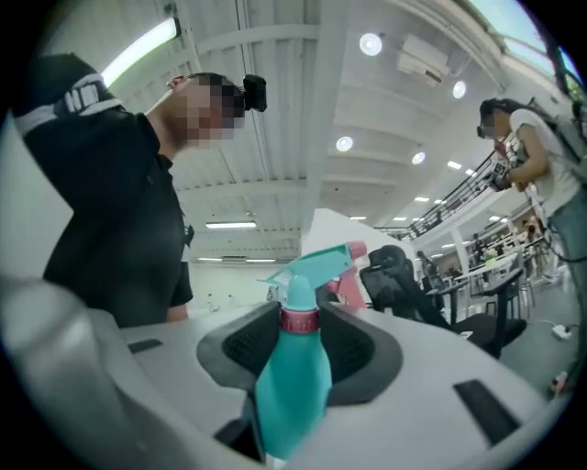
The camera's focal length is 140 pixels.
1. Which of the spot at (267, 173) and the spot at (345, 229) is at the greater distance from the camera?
The spot at (345, 229)
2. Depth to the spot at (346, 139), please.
Roughly 358 cm
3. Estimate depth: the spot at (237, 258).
Roughly 541 cm
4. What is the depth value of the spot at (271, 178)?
Roughly 213 cm
